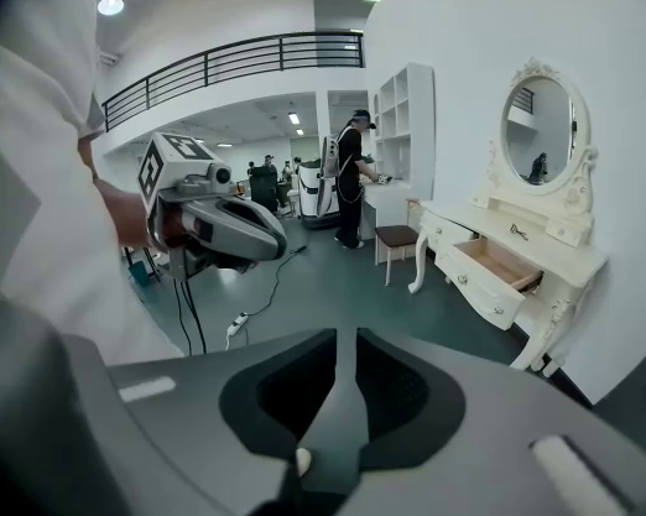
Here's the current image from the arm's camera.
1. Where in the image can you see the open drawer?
(x=499, y=264)
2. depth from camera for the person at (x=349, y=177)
Roughly 1.93 metres.
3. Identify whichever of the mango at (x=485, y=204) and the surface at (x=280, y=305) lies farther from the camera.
I can't see the mango here.
